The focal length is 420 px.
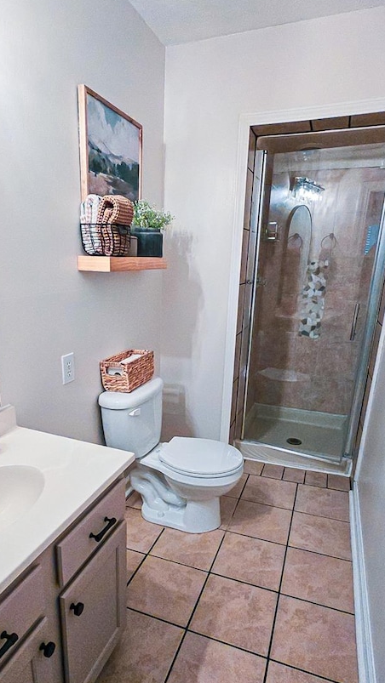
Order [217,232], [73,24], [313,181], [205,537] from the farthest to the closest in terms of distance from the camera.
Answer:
[313,181] > [217,232] > [205,537] > [73,24]

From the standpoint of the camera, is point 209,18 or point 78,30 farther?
point 209,18

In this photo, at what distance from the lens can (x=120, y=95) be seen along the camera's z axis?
77.6 inches

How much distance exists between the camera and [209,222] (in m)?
2.48

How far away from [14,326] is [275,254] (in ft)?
7.24

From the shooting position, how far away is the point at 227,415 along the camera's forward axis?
2641 mm

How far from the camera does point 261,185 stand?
8.87ft

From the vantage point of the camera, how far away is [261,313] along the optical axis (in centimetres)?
311

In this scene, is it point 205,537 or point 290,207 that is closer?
point 205,537

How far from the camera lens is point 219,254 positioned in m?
2.50

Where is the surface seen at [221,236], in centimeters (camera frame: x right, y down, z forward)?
(16, -59, 247)

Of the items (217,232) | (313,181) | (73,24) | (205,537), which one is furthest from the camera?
(313,181)

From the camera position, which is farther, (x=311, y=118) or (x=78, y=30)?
(x=311, y=118)

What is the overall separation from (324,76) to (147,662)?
2.65 m

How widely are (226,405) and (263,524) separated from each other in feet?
2.49

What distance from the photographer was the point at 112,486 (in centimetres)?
116

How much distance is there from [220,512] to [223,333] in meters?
1.04

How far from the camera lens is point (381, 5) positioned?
2.05 m

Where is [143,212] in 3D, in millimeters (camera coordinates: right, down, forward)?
(-236, -597, 2017)

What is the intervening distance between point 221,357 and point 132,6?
1758 millimetres

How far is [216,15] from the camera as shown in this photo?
210 centimetres

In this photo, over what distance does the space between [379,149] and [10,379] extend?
241cm

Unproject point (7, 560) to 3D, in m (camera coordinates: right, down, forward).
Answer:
(-0.37, 0.44, 0.77)
